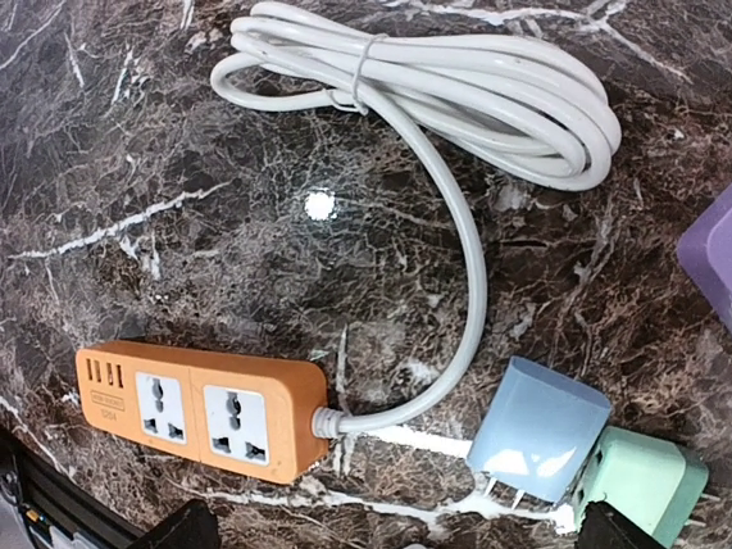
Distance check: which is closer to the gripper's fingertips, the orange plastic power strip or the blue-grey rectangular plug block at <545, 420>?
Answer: blue-grey rectangular plug block
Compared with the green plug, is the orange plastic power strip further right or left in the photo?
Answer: left
